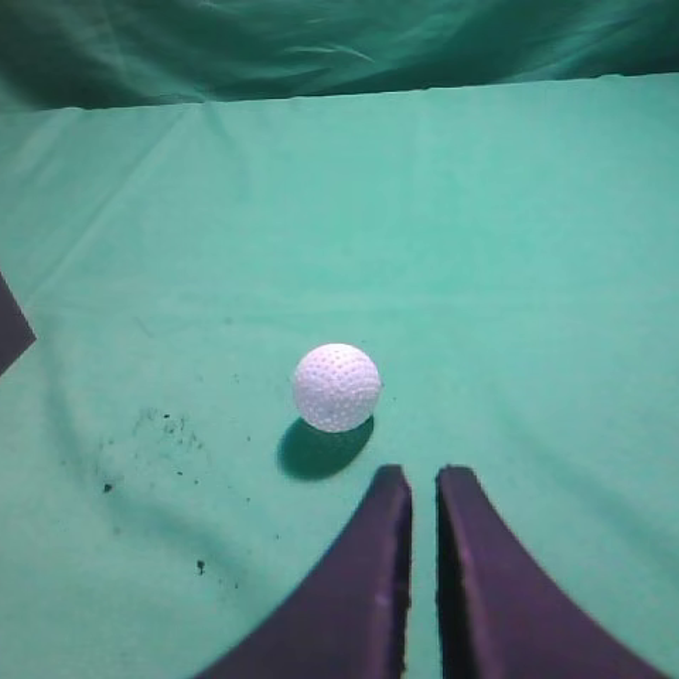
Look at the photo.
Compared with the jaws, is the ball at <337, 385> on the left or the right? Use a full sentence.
Horizontally, the ball at <337, 385> is offset from the gripper to the left.

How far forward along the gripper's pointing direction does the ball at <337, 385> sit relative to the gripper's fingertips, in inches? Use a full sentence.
The gripper's remaining advance to be level with the ball at <337, 385> is 6.3in.

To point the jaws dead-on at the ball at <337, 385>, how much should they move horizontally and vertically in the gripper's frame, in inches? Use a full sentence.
In the tool frame, pointing the fingers straight at the ball at <337, 385> calls for a shift of 1.2in left and 3.1in down.

